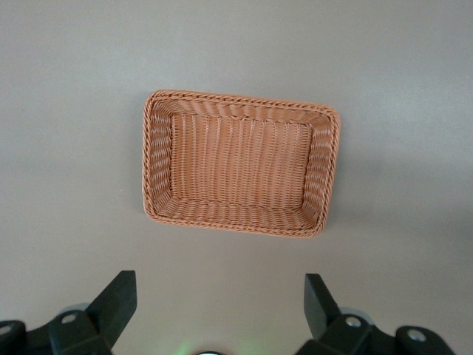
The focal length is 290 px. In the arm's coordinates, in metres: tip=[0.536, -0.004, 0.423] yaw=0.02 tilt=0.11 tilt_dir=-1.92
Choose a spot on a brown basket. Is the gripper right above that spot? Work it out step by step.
Brown basket: pixel (235, 163)
Spot straight below the gripper: (241, 172)
Gap right in the image ≈ -0.013 m
Gap up in the image ≈ 0.019 m
Image right, in the arm's axes = (cos(yaw), sin(yaw)) = (cos(0.02), sin(0.02)) = (1.000, 0.020)
Image up, in the arm's axes = (-sin(yaw), cos(yaw)) = (-0.020, 1.000)
Move = gap right · image right + gap up · image up = -0.013 · (1.000, 0.020) + 0.019 · (-0.020, 1.000) = (-0.013, 0.019) m
New position = tip + move = (0.536, -0.004) + (-0.013, 0.019) = (0.523, 0.015) m
Distance to move = √((-0.013)² + 0.019²) = 0.023 m
Lined up (within 0.02 m)? 0.023 ≥ 0.02, so no
